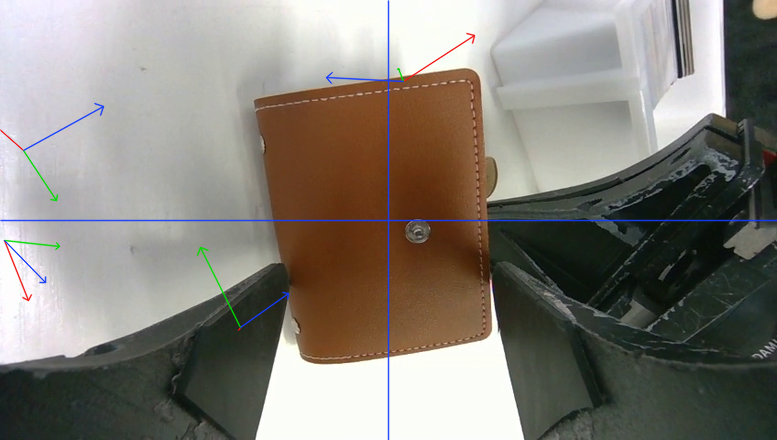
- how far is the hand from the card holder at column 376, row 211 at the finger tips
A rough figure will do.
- approx. 24 mm
